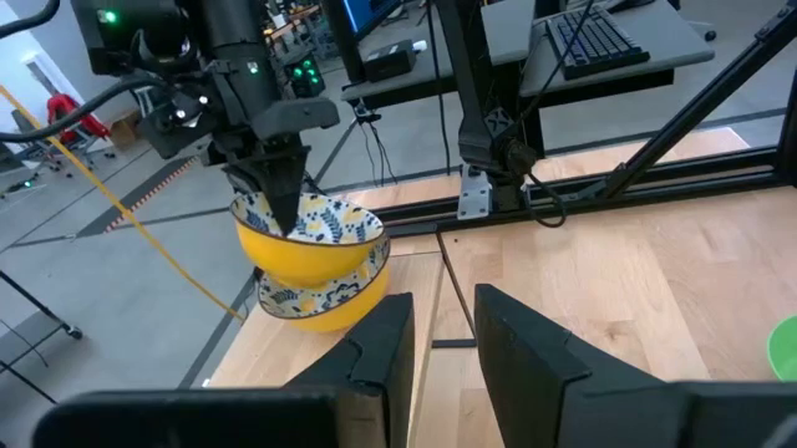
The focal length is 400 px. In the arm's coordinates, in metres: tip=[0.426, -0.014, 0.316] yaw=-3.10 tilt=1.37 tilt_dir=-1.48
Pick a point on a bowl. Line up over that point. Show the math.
Bowl: at (308, 256)
Spot straight below the gripper: below the image
Error right in the image ≈ -0.098 m
Error up in the image ≈ 0.148 m
Image right, in the arm's axes = (cos(yaw), sin(yaw)) = (cos(-3.10), sin(-3.10)) = (-0.999, -0.042)
Image up, in the arm's axes = (-sin(yaw), cos(yaw)) = (0.042, -0.999)
Move = error right * image right + error up * image up = -0.098 * (-0.999, -0.042) + 0.148 * (0.042, -0.999) = (0.104, -0.144) m
Target = tip + move = (0.426, -0.014) + (0.104, -0.144) = (0.530, -0.158) m
Length of the move = sqrt(0.104^2 + (-0.144)^2) = 0.178 m
Lined up before moving (within 0.02 m)? 0.178 >= 0.02, so no
